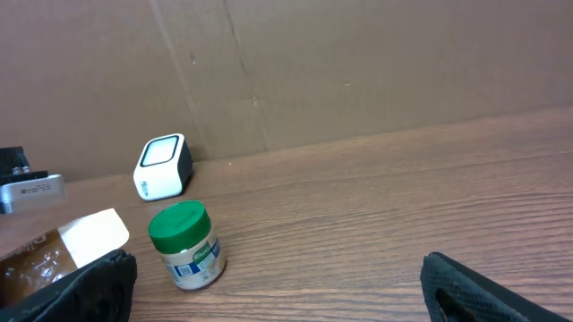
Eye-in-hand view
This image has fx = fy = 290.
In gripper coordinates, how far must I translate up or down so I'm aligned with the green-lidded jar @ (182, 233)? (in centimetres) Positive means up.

-12.4

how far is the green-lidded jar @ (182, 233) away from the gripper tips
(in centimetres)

23.6

